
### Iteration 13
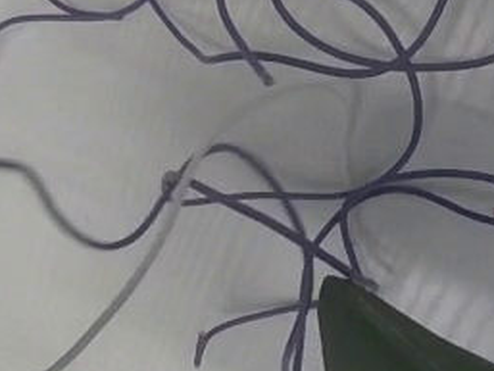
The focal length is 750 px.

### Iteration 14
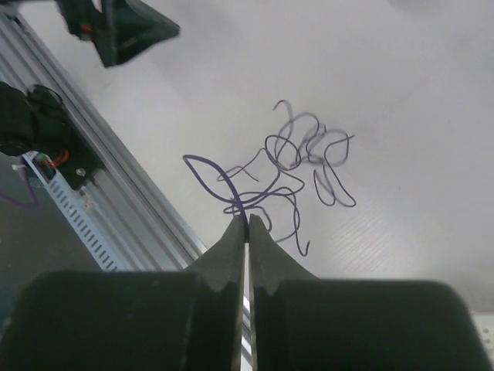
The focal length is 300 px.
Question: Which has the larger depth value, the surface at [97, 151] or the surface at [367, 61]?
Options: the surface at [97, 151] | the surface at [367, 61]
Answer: the surface at [97, 151]

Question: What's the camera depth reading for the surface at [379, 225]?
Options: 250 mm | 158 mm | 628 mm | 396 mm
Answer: 396 mm

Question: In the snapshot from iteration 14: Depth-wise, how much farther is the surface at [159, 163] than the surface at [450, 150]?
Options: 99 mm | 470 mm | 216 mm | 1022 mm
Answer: 99 mm


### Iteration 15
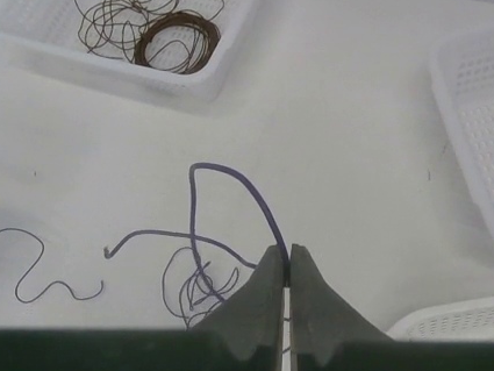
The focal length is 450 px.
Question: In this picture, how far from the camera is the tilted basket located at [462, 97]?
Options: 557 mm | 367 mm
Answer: 557 mm

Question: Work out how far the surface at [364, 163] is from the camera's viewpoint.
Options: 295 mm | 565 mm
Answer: 565 mm


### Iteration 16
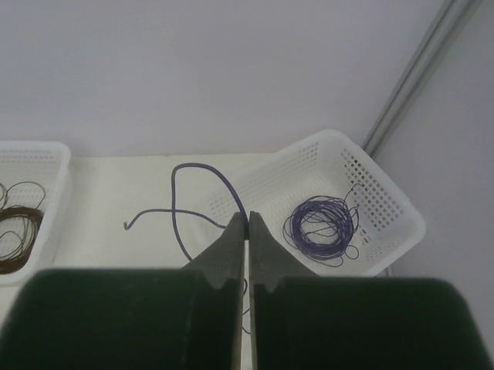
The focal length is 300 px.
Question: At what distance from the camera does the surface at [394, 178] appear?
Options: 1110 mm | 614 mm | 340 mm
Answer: 614 mm

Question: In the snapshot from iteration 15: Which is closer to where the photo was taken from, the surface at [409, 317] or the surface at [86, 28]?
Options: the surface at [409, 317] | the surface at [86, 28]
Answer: the surface at [409, 317]

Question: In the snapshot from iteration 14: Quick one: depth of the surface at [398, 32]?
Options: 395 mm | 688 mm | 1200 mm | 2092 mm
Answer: 395 mm

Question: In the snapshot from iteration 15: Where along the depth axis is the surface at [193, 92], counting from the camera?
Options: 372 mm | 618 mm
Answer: 618 mm

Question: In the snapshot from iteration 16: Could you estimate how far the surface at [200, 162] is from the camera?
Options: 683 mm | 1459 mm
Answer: 683 mm

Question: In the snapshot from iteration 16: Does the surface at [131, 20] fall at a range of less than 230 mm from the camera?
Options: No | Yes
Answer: No

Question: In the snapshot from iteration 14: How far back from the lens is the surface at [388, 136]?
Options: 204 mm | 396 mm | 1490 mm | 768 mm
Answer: 396 mm

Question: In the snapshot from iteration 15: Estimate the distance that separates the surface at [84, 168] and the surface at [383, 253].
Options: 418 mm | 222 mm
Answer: 418 mm

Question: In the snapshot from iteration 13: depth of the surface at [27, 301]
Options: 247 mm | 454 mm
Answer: 247 mm

